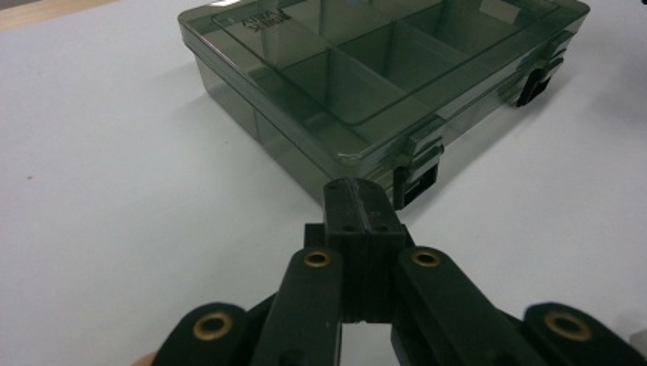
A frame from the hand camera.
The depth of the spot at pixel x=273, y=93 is 14 centimeters.
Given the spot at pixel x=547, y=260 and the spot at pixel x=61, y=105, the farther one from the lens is the spot at pixel x=61, y=105.
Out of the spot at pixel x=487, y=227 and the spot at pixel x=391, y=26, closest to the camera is the spot at pixel x=487, y=227.
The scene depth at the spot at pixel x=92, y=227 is 14 centimeters.
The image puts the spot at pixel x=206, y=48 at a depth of 16 centimeters.
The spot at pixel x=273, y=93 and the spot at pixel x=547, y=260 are 14 centimeters apart.
